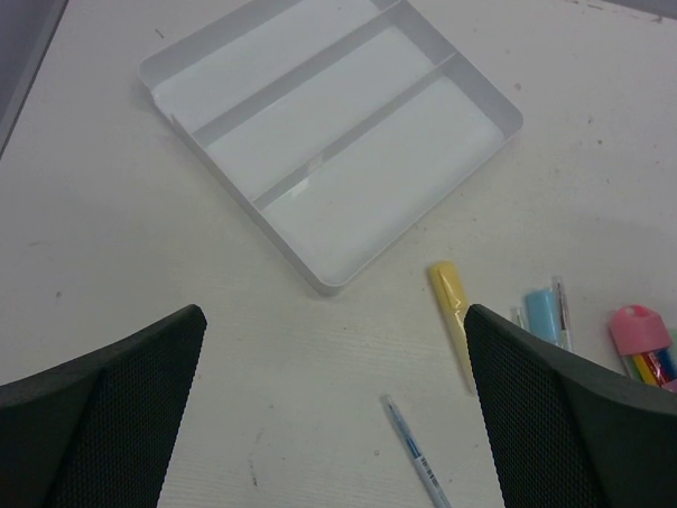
### How far from the camera would you say the yellow highlighter at (452, 311) is (meters)? No need to be exact. Format: JSON
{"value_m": 0.38}

### how far is it the yellow highlighter at (452, 311) to the three-compartment tray at (369, 181)
(Unit: meters) No need to be exact. Format: JSON
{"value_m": 0.14}

### Compared with the thin blue pen at (419, 461), is the three-compartment tray at (369, 181) farther from the camera? Format: JSON
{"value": true}

### Determine whether the spot at (312, 81) or the spot at (261, 400) is closer to the camera. Format: JSON
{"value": "spot at (261, 400)"}

### Report the depth value at the spot at (86, 147). (Unit: meters) No need to be exact. Format: JSON
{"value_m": 0.39}

